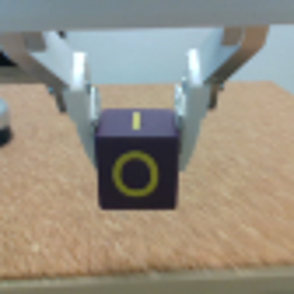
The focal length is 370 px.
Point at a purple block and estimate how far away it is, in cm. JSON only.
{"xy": [138, 162], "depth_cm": 17.7}
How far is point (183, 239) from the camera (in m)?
0.24
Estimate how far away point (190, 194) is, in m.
0.29
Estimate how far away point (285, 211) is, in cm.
27.2
